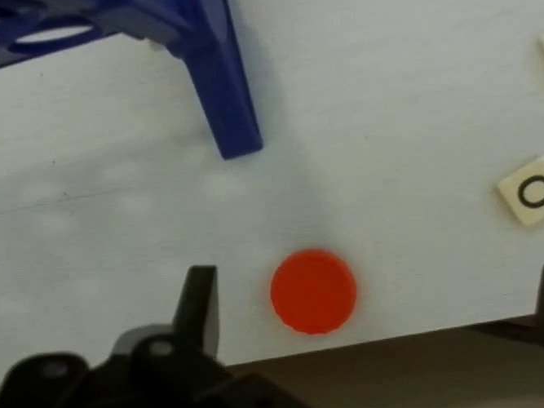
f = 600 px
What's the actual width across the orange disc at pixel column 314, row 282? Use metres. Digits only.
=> 0.031
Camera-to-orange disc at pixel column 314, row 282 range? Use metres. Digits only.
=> 0.221
